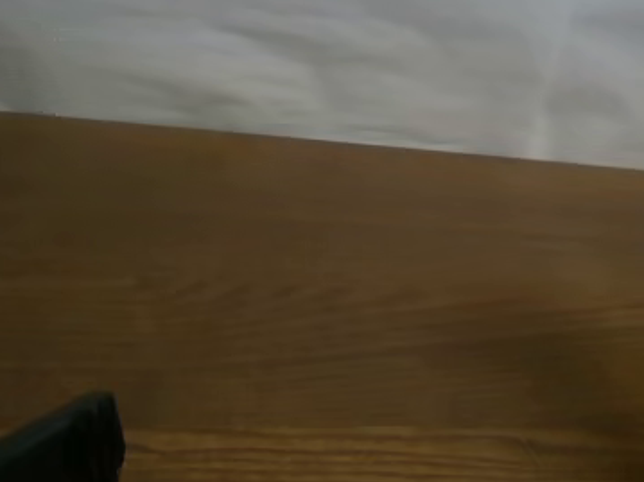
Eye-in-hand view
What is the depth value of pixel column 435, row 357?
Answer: Approx. 36.3 cm
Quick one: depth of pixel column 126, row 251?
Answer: Approx. 43.2 cm
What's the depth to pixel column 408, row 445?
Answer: Approx. 30.7 cm
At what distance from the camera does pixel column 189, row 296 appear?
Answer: Approx. 39.6 cm
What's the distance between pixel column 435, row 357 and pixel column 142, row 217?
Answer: Approx. 25.3 cm
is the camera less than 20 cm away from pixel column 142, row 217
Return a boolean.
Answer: False
